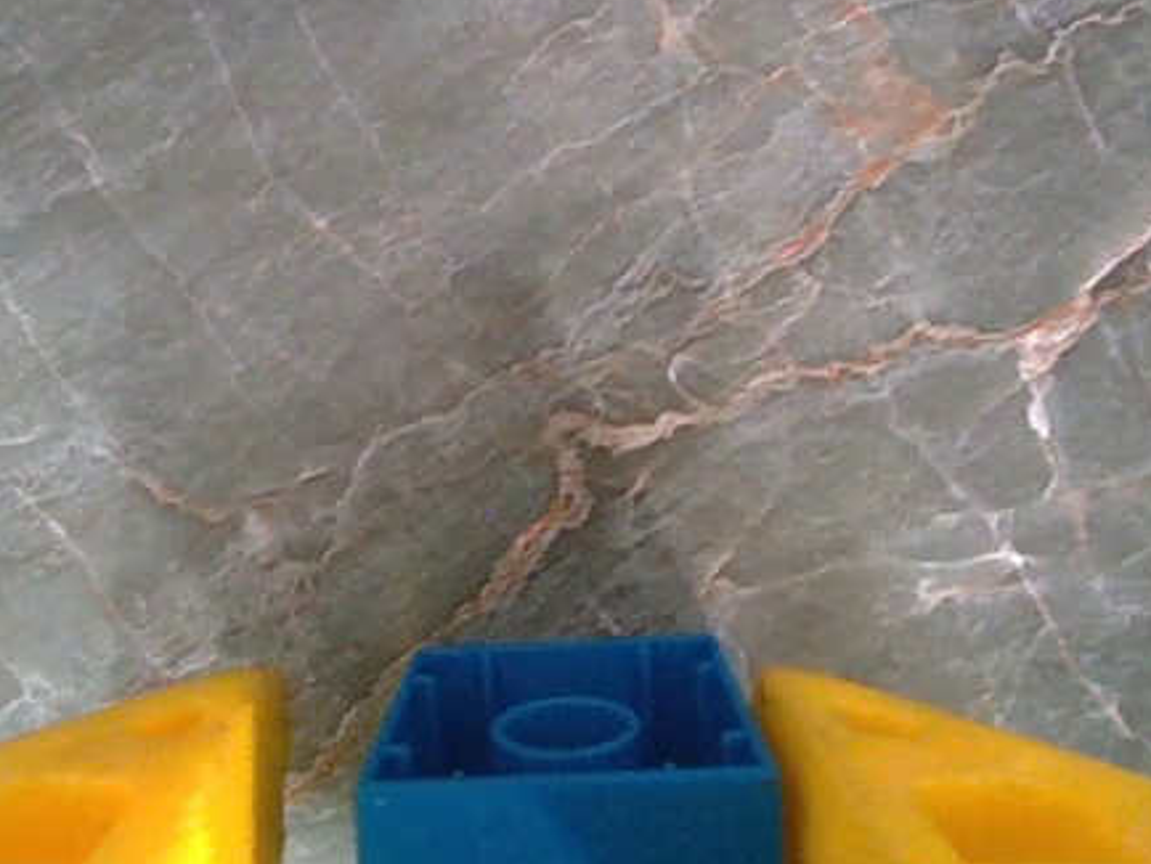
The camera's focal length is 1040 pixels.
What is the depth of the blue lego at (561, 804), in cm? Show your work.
Physical size: about 3.1 cm
Edges: (356, 804), (781, 804)
Size in pixels = 781 - 356 = 425 px
Distance from the camera = focal length * physical size / size in pixels = 1040 * 3.1 / 425 = 7.6 cm
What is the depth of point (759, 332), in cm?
10.4
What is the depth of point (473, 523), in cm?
10.6
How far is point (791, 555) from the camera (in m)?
0.105
